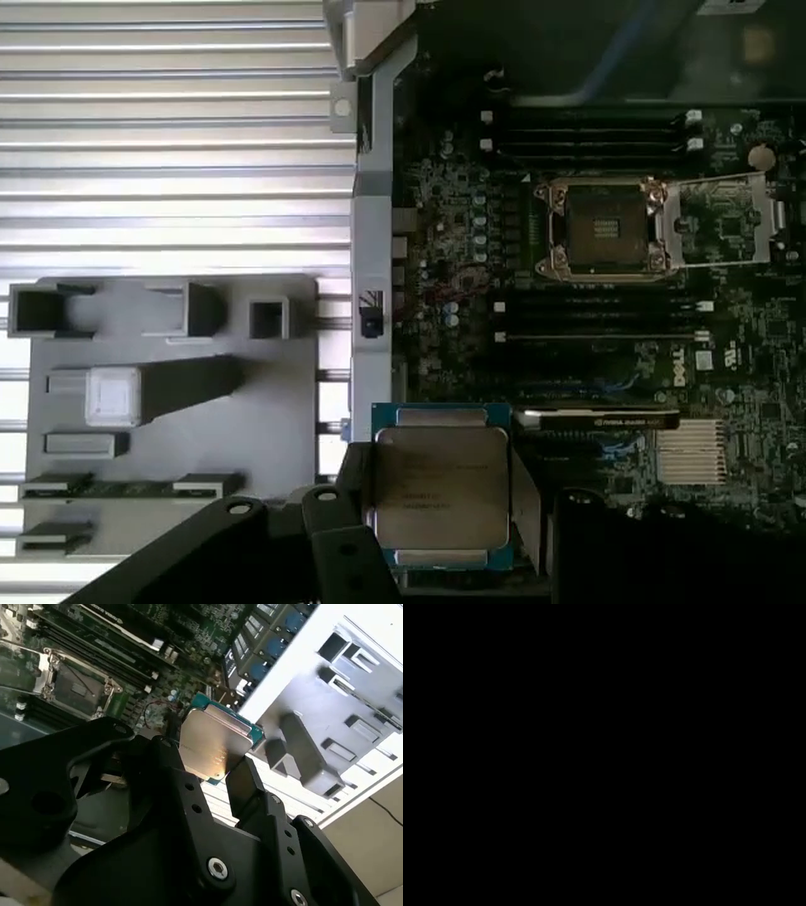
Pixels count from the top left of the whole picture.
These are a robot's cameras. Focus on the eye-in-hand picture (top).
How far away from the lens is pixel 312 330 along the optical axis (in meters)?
0.38

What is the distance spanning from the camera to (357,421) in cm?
20.5

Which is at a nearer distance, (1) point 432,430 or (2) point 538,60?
(1) point 432,430

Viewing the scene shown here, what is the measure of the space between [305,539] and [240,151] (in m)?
0.35

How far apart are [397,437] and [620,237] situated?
0.27 meters

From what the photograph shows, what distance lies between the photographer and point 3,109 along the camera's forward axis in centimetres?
39.6

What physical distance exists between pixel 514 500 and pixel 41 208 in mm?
424

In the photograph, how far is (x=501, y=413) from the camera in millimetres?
168

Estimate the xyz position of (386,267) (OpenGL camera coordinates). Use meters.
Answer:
(-0.007, 0.017, -0.208)

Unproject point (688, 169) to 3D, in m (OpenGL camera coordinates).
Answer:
(0.207, 0.101, -0.359)

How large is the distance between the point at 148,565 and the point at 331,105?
19.9 centimetres

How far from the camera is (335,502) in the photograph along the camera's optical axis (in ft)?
0.36

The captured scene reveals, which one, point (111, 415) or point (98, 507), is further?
point (98, 507)

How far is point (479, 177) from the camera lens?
0.36 metres

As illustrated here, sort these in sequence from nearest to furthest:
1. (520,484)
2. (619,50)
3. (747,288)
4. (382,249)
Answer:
(520,484) < (382,249) < (619,50) < (747,288)

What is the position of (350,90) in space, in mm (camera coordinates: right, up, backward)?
(-25, 100, -229)

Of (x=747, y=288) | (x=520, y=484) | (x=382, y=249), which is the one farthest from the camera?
(x=747, y=288)

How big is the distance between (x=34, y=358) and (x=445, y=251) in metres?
0.32

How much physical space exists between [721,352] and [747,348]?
1.9 centimetres

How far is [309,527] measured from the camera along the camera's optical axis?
9.9cm

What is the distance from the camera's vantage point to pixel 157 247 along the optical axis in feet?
1.27

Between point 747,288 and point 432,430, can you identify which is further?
point 747,288

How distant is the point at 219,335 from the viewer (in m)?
0.38
